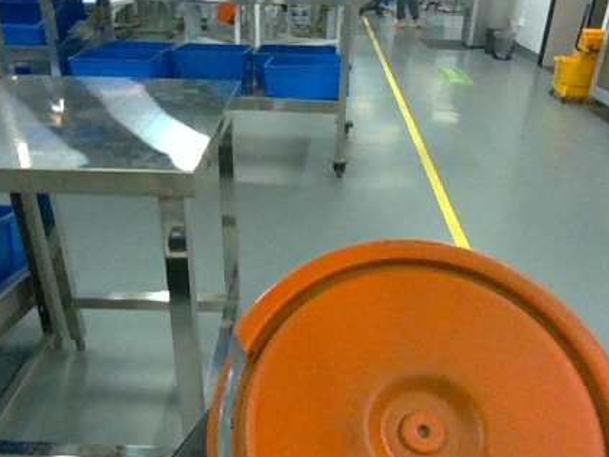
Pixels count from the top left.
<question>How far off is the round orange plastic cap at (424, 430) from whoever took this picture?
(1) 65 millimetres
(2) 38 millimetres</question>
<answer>(1) 65 millimetres</answer>
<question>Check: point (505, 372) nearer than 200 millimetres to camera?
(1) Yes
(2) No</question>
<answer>(1) Yes</answer>
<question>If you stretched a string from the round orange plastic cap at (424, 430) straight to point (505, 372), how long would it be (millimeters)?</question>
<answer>11 millimetres</answer>
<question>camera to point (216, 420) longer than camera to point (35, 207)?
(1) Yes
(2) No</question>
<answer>(2) No</answer>
